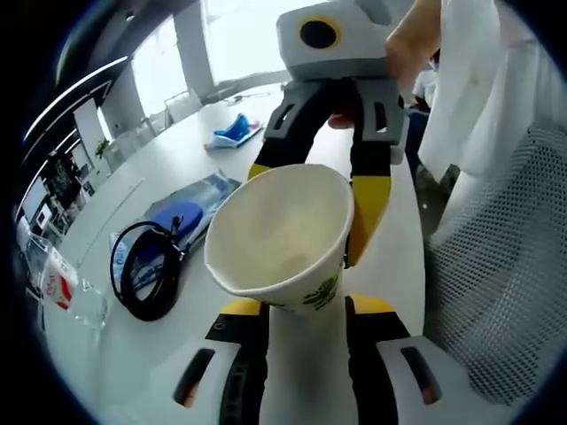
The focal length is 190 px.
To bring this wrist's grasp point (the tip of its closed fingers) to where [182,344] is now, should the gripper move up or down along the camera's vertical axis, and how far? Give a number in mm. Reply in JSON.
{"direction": "down", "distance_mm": 56}

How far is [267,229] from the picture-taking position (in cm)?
11.1

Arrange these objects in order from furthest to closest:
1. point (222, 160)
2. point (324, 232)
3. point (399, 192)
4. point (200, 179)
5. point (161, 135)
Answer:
point (161, 135), point (222, 160), point (200, 179), point (399, 192), point (324, 232)

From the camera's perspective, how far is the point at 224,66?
1.783m

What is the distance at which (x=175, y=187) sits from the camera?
280 mm

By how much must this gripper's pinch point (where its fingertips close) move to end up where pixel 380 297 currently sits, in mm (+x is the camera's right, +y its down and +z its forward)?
(62, 10, 1)

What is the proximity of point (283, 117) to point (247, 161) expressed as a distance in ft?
0.616

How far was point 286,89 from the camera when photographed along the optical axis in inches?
5.15

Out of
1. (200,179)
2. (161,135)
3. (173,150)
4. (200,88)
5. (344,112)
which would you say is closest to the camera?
(344,112)

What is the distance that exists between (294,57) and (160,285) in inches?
8.77

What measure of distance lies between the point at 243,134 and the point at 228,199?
35.9cm

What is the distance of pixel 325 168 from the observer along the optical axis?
9.6 cm

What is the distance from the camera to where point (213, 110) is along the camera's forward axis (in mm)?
832

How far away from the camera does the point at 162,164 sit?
38.8cm

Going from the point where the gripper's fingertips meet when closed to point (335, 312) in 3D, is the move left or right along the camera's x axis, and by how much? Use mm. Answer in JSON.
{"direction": "right", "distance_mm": 27}

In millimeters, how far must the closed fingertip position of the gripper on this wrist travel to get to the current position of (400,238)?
106

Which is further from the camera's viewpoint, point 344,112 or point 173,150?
point 173,150

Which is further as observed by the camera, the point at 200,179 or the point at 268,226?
the point at 200,179

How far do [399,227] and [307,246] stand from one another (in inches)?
4.21

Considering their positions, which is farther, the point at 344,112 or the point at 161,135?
the point at 161,135

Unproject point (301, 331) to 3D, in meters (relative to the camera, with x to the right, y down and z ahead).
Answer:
(0.000, 0.080, 0.116)

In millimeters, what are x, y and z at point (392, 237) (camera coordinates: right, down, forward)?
(84, 18, 161)

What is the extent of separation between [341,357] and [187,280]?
152 mm

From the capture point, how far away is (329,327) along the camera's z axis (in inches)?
4.58

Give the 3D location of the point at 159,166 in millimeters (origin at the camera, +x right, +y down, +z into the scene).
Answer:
(-384, -142, 385)

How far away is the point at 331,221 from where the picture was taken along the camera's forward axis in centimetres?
10.2

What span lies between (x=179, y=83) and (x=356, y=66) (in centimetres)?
362.0
